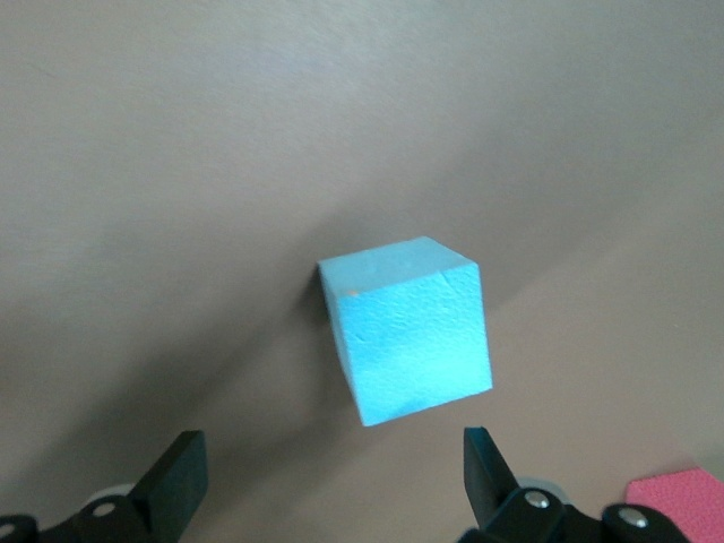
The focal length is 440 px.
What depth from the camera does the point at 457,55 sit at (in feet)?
0.689

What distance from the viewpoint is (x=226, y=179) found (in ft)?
0.670

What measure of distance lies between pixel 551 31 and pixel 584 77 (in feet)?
0.097

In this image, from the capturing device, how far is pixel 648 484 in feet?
1.009

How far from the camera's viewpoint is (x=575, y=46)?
0.219m

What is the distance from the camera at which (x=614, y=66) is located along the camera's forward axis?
226 millimetres

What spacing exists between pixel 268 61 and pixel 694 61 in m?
0.225

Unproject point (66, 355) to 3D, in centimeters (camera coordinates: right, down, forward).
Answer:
(-14.5, 4.0, 21.0)

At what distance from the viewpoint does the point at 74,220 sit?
0.196 m

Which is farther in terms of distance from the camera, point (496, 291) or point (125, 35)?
point (496, 291)

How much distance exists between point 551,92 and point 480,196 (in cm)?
6.4

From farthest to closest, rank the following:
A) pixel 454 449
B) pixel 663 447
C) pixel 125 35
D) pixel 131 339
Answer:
pixel 663 447, pixel 454 449, pixel 131 339, pixel 125 35

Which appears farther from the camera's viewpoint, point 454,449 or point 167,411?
point 454,449

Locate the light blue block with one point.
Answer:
[407,328]

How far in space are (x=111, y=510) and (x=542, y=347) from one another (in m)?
0.232

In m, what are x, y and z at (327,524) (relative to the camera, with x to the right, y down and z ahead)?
(-0.023, 0.154, 0.266)

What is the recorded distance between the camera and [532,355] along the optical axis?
10.35 inches

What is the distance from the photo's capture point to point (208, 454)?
238 millimetres
